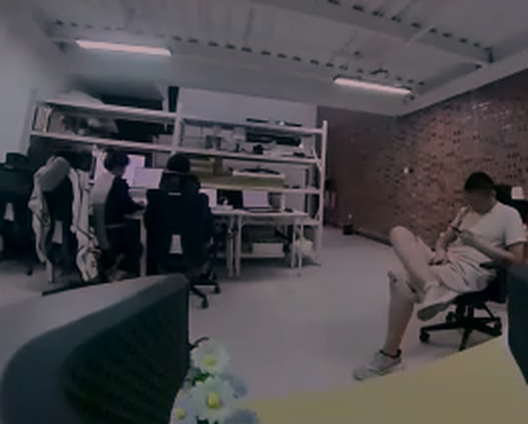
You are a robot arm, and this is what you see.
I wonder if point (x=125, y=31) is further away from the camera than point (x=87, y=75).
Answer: No.
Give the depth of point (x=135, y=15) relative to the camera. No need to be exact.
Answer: About 3.0 meters.
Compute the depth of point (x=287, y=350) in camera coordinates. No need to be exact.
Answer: It's 1.9 meters away.
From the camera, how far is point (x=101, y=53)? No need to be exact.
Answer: About 3.8 meters from the camera.
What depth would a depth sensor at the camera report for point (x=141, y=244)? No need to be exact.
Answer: Estimated at 2.8 meters.
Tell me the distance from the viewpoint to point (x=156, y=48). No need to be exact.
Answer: The depth is 3.0 meters.
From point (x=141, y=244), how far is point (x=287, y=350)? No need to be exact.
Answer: Estimated: 1.6 meters.
